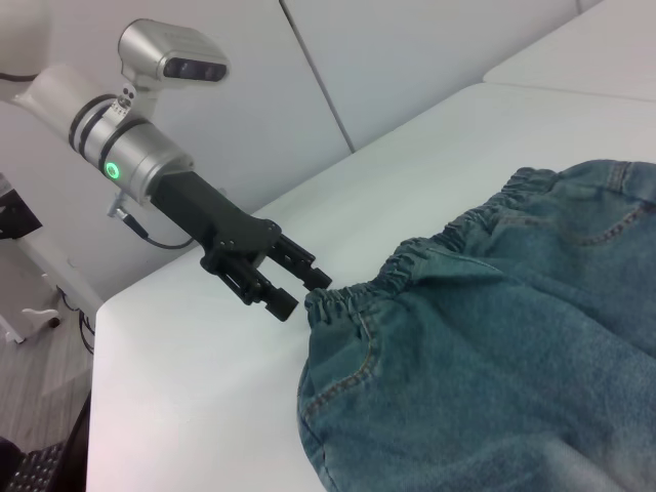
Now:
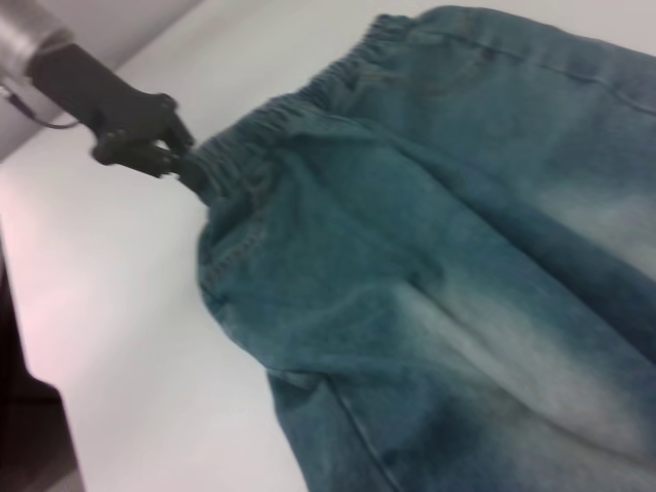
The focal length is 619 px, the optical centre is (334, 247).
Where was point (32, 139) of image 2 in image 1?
[154, 272]
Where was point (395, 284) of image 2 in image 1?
[545, 441]
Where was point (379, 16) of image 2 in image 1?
[521, 170]
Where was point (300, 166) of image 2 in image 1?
[425, 304]
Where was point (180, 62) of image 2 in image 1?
[306, 212]
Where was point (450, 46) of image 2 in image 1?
[603, 199]
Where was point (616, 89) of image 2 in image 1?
out of view
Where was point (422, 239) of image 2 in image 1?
[579, 392]
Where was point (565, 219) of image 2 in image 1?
out of view
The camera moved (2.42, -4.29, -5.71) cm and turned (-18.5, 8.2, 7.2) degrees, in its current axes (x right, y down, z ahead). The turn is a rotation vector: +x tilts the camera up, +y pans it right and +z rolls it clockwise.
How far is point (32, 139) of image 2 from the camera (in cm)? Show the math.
Same point in image 1: (154, 272)
Lens distortion: small
With the camera's turn undone = (154, 272) rotated by (18.5, -8.2, -7.2) degrees = (36, 94)
Parallax in y = 94 − 139 = -45 px
Pixels from centre = 94 − 247 = -153 px
Depth = (focal length × move down − pixels from centre × move ahead) / parallax = (619 × (-4.29) − (-153) × (-5.71)) / (-45) = (-2655.51 − 873.63) / (-45) = -3529.14 / (-45) = 78.4 cm
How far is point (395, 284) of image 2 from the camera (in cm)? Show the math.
Same point in image 1: (545, 441)
Lens distortion: small
With the camera's turn undone = (545, 441) rotated by (18.5, -8.2, -7.2) degrees = (452, 212)
Parallax in y = 212 − 284 = -72 px
Pixels from centre = 212 − 247 = -35 px
Depth = (focal length × move down − pixels from centre × move ahead) / parallax = (619 × (-4.29) − (-35) × (-5.71)) / (-72) = (-2655.51 − 199.85) / (-72) = -2855.36 / (-72) = 39.7 cm
